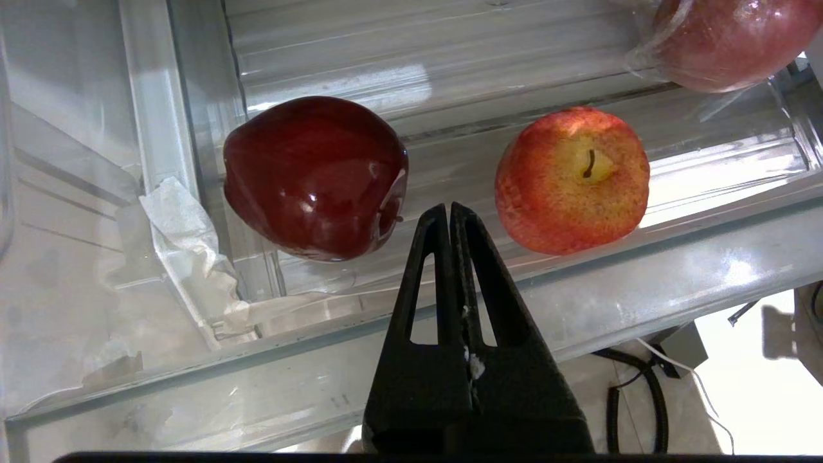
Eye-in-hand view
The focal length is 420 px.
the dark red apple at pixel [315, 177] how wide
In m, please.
~0.085 m
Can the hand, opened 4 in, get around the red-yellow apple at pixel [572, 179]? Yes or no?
Yes
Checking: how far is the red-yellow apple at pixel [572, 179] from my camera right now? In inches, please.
~7.4 in
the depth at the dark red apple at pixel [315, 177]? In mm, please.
~179 mm
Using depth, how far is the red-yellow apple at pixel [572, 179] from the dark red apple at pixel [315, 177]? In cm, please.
~11.4 cm
